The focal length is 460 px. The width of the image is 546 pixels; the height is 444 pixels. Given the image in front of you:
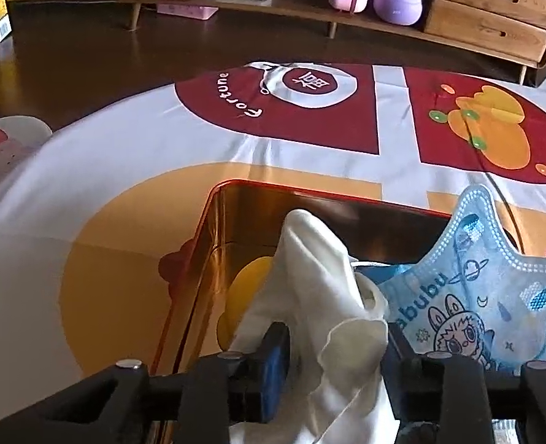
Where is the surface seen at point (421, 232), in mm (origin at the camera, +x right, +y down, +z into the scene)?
(88, 6, 263)

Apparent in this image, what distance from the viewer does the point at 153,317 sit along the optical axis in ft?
0.863

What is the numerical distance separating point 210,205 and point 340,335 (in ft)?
0.450

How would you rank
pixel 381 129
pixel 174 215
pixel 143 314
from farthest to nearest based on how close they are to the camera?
pixel 381 129, pixel 174 215, pixel 143 314

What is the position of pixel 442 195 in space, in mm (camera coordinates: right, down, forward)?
(140, -22, 365)

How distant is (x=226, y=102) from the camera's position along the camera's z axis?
17.05 inches

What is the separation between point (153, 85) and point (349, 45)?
76.9 cm

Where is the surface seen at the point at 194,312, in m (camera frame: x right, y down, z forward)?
(-0.042, 0.047, 0.236)

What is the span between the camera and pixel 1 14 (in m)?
1.512

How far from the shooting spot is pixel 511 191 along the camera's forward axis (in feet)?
1.246

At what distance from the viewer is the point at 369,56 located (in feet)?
5.260

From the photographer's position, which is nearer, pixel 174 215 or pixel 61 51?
pixel 174 215

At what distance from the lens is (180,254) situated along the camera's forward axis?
299 millimetres

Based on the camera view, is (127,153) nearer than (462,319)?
No

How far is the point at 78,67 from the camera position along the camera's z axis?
4.734ft

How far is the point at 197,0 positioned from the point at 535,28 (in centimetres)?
126.2

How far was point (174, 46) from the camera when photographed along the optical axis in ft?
5.155

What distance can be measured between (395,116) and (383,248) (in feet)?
0.718

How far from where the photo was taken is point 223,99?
437mm

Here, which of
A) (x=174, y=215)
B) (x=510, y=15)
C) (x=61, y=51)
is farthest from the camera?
(x=61, y=51)

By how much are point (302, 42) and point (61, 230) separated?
153.9 centimetres

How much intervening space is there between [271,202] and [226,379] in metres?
0.184
